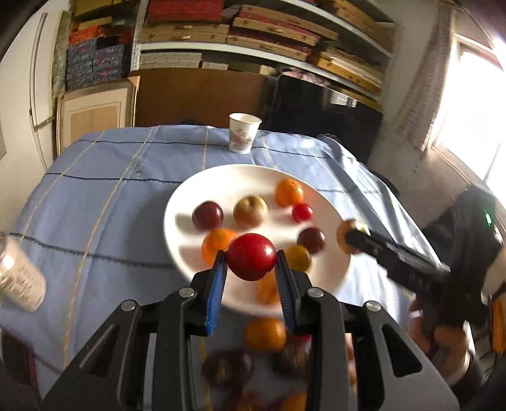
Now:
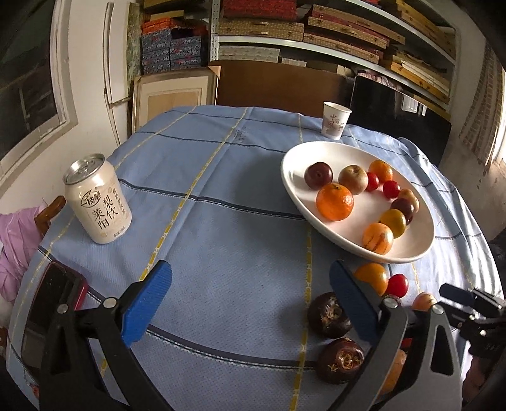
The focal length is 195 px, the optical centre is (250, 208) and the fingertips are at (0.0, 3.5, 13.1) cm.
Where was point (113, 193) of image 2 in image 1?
[23, 270]
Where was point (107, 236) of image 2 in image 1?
[31, 306]
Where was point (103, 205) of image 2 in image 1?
[17, 284]
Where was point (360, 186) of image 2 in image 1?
[257, 220]
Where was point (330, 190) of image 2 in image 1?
[213, 240]
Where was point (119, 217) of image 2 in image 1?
[34, 289]
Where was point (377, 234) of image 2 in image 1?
[269, 284]
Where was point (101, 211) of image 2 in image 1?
[18, 290]
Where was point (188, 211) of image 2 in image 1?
[87, 273]
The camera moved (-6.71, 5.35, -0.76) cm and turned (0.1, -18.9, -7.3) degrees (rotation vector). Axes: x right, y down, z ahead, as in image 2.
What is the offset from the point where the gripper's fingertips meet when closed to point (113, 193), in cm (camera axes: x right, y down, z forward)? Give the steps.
In image 1: (23, 270)
Lens distortion: too large to triangulate
Estimated depth ≈ 16.5 cm
Right of the camera ≈ -14.1 cm
Down from the camera ≈ -1.5 cm
From the fingertips = (right, down, depth) − fingertips = (-14.1, -1.5, 16.5) − (0.0, 3.5, 13.1) = (-14.1, -5.0, 3.4) cm
Between the fingers? no
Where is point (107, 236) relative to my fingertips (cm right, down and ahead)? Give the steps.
In image 1: (31, 306)
Lens distortion: too large to triangulate
Estimated depth ≈ 17.4 cm
Right of the camera ≈ -16.0 cm
Down from the camera ≈ 3.2 cm
From the fingertips = (right, down, depth) − fingertips = (-16.0, 3.2, 17.4) − (0.0, 3.5, 13.1) = (-16.0, -0.3, 4.3) cm
Between the fingers? no
